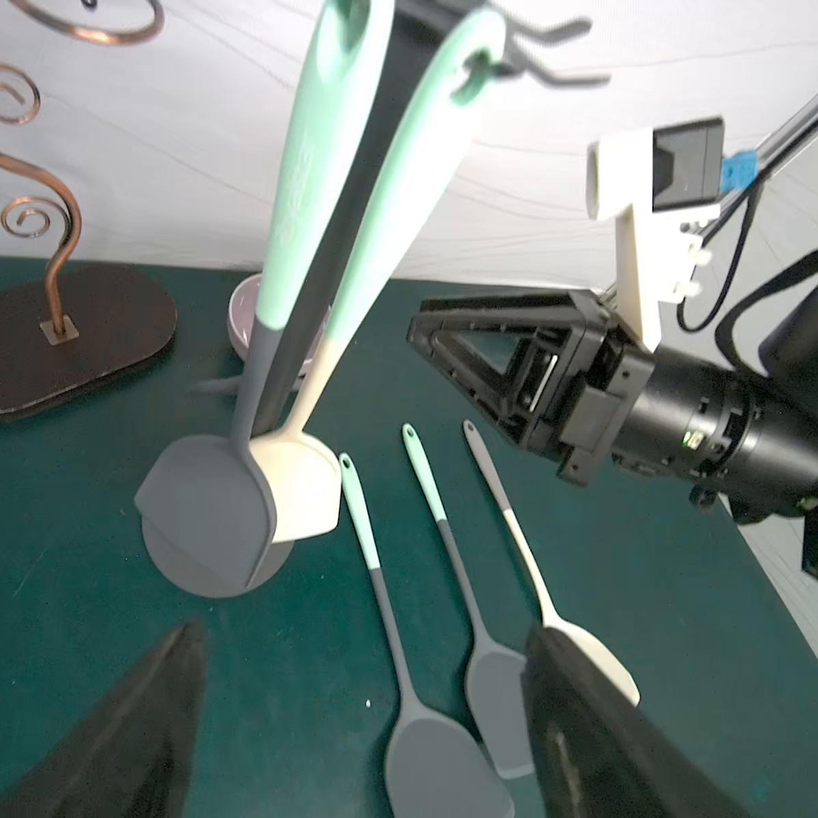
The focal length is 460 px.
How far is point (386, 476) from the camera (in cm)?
50.4
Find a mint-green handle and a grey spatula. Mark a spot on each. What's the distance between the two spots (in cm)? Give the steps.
Mint-green handle: at (351, 35), depth ≈ 10.5 cm
Grey spatula: at (442, 782), depth ≈ 36.3 cm
Offset across the image ≈ 37.0 cm
Depth offset = 36.3 - 10.5 = 25.8 cm
Total distance = √(offset across the image² + depth offset²) = √(37.0² + 25.8²) = 45.1 cm
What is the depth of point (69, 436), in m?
0.409
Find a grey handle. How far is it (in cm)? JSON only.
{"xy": [474, 444], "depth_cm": 56.2}
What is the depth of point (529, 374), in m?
0.210
